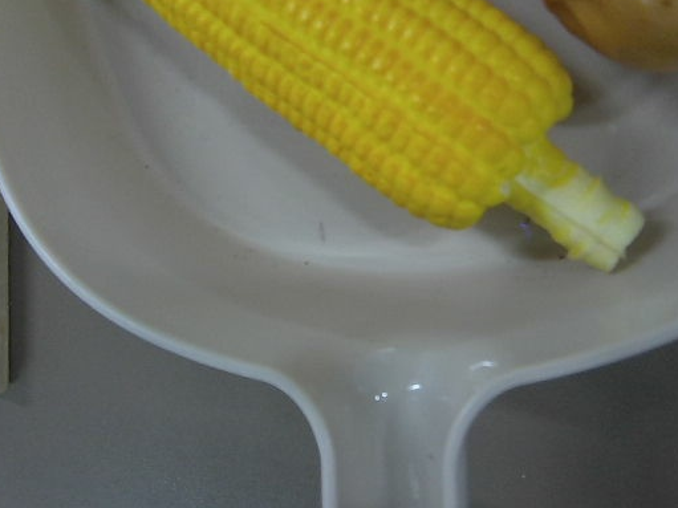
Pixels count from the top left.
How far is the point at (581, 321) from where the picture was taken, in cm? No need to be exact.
Maybe 13 centimetres.
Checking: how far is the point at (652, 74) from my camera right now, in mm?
Roughly 165 millimetres.
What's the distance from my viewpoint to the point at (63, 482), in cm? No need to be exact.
Roughly 28 centimetres from the viewpoint.
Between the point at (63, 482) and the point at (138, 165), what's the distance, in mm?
~163 millimetres
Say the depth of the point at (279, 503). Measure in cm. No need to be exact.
Its depth is about 24 centimetres.
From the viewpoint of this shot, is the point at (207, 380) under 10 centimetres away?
No
